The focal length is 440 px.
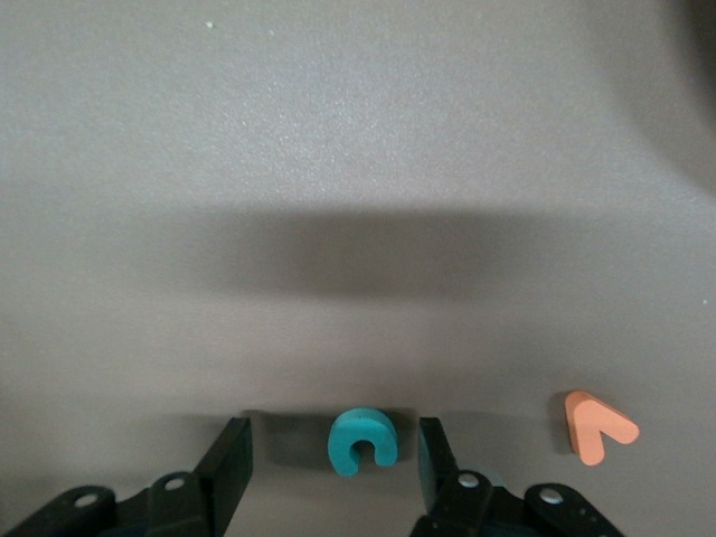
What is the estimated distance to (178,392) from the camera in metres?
0.156

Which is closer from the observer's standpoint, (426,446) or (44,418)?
(426,446)

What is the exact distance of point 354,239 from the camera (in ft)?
0.481

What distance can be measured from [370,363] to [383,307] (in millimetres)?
21

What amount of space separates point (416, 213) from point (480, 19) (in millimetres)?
63

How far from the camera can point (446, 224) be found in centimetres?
14.6

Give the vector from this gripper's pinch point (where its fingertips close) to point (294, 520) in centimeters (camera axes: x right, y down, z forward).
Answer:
(-1.5, 3.3, 0.1)

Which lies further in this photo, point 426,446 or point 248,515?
point 248,515

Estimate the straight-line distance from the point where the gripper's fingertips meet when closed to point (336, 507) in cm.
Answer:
2.7

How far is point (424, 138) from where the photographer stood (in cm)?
14.0

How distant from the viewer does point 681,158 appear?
5.59 inches

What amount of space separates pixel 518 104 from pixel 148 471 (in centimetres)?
18.5

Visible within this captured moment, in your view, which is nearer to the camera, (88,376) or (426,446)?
(426,446)

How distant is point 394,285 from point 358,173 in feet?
0.130

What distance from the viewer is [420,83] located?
13.7 cm

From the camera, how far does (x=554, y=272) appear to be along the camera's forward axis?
149 mm

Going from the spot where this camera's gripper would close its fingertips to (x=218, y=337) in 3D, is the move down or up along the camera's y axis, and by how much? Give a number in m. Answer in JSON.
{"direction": "up", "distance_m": 0.040}

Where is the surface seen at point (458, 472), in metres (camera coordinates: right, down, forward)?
(0.026, 0.053, 0.116)

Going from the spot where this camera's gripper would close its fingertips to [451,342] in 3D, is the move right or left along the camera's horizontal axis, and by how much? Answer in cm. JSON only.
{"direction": "right", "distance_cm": 4.2}

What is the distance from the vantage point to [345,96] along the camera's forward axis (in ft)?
0.453

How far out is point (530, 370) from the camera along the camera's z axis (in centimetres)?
15.5

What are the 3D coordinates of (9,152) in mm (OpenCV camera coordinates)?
(-115, -39, 140)

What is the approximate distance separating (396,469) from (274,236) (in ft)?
0.318

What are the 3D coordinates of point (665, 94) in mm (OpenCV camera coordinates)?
(98, -58, 138)

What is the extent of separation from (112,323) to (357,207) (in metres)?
0.095
